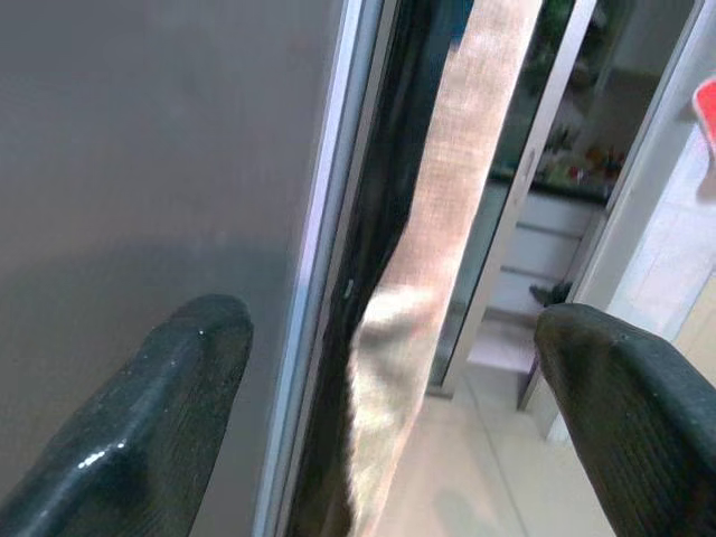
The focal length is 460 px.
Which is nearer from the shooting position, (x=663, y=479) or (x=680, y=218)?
(x=663, y=479)

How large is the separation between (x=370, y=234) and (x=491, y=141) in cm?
3.6

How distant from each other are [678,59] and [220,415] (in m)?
1.42

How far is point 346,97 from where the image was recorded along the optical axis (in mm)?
104

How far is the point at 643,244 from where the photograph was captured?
1.15 metres

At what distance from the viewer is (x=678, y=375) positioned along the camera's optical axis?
6.6 cm

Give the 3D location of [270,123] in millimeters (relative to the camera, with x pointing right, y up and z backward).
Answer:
(-22, 36, -109)

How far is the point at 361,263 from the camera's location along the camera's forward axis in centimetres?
11.5

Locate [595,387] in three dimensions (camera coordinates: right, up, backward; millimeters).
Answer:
(41, -20, -79)

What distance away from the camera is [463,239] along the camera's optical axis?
11.4 cm

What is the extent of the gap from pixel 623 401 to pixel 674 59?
1.40 meters

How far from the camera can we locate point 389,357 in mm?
124

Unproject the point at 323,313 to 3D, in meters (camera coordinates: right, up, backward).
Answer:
(-0.010, -0.011, -0.124)

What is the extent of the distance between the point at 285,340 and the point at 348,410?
2.7 centimetres

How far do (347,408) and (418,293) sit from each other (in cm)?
4.0

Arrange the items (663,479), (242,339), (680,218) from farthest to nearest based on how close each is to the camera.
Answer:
(680,218) > (242,339) > (663,479)

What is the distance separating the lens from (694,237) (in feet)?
3.73

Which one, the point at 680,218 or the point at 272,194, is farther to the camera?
the point at 680,218

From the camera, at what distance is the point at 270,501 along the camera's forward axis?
0.16 m

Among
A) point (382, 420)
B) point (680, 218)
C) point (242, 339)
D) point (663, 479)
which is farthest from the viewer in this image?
point (680, 218)

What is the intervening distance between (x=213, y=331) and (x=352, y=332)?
0.05m

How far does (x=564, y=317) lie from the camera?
0.307 feet
